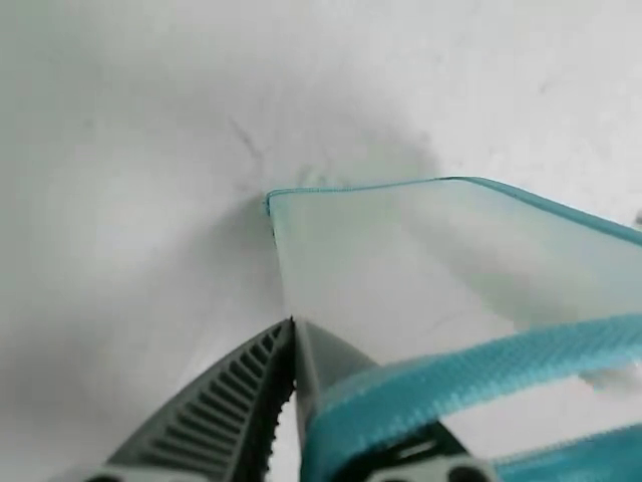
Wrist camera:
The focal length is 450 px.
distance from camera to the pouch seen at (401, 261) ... 254 millimeters
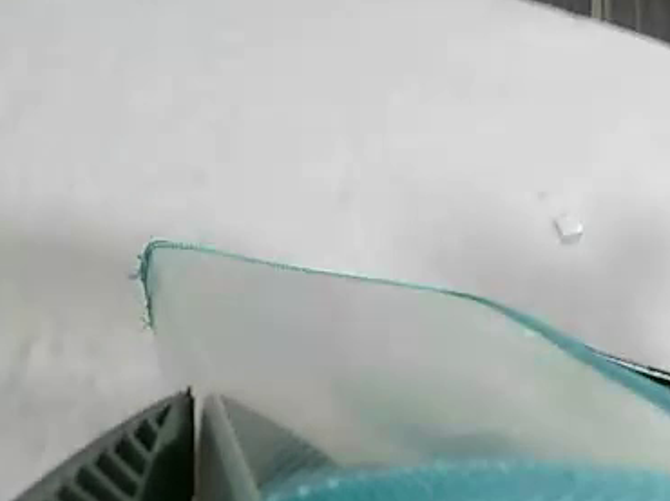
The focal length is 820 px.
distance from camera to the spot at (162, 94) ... 413 millimeters
